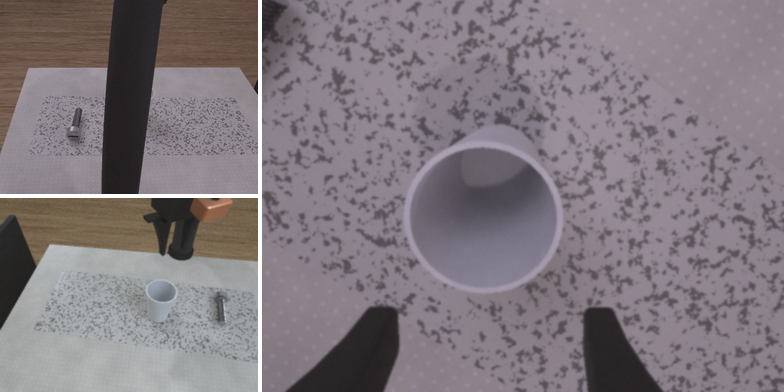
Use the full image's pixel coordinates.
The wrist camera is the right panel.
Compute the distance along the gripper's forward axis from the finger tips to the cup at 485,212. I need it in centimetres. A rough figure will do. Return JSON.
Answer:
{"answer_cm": 23}
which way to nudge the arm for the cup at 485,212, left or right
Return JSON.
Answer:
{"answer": "left"}
